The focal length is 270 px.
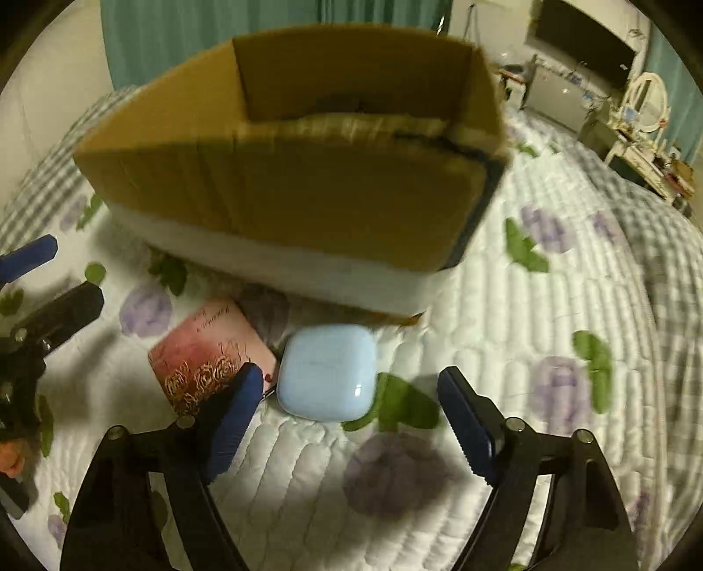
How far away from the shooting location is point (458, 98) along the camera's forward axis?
16.3 centimetres

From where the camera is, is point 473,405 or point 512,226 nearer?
point 473,405

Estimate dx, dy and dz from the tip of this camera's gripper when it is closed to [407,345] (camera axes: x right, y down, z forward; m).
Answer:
(0.028, -0.011, 0.005)

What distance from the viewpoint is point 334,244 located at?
0.276ft

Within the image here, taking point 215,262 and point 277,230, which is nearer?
point 277,230

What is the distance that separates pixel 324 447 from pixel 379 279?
0.266ft

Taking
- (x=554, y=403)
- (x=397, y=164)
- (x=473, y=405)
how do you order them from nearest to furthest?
(x=397, y=164) < (x=473, y=405) < (x=554, y=403)

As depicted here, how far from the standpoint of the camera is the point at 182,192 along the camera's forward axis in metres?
0.077

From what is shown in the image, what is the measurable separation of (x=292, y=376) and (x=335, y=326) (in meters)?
0.033

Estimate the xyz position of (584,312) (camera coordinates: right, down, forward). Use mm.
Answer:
(145, 11, 122)

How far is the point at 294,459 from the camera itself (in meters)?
0.110

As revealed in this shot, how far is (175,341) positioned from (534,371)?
203 mm

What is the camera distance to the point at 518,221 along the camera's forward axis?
0.165m

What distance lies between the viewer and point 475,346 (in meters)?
0.127

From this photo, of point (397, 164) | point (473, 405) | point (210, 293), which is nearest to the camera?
point (397, 164)

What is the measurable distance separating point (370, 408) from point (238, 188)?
0.347ft

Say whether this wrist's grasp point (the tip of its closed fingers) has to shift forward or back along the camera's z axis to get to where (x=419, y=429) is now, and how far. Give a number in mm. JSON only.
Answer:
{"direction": "back", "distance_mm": 20}

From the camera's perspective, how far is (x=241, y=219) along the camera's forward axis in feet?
0.272

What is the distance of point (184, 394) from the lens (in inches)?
4.88

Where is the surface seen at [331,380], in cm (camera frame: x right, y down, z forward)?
(-0.9, 3.8, 11.7)

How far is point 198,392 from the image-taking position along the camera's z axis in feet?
0.412

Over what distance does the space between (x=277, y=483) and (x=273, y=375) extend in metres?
0.057

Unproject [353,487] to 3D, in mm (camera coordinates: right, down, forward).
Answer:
(1, 86, 99)

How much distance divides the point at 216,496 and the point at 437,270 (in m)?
0.148

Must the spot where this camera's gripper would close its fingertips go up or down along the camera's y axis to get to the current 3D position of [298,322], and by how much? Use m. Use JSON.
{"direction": "up", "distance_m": 0.021}

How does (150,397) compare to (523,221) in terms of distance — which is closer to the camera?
(150,397)

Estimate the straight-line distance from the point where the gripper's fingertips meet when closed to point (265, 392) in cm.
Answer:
4.8
